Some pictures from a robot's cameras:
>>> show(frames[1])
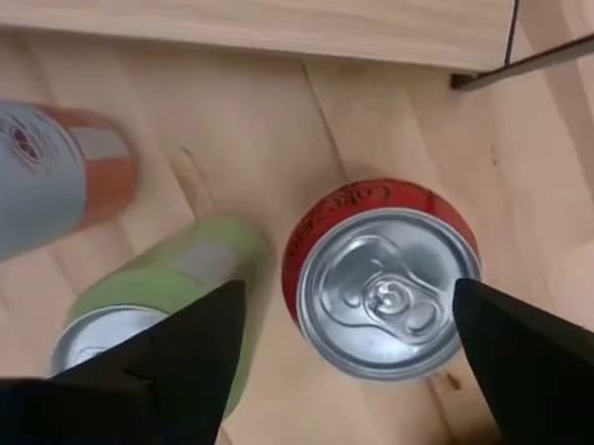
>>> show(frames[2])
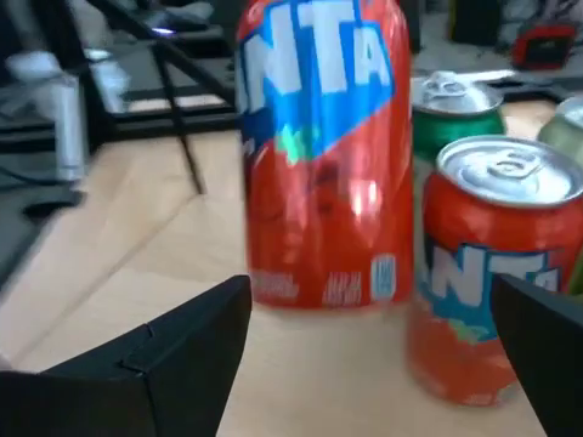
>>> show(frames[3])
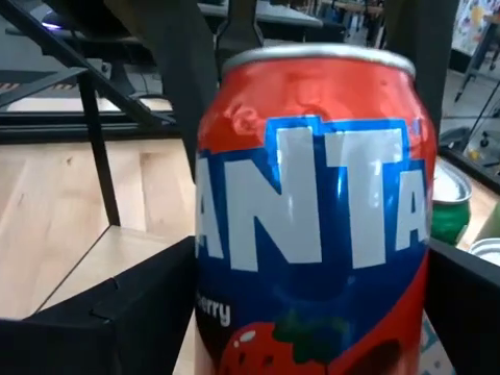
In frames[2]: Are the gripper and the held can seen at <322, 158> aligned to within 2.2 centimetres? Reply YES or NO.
NO.
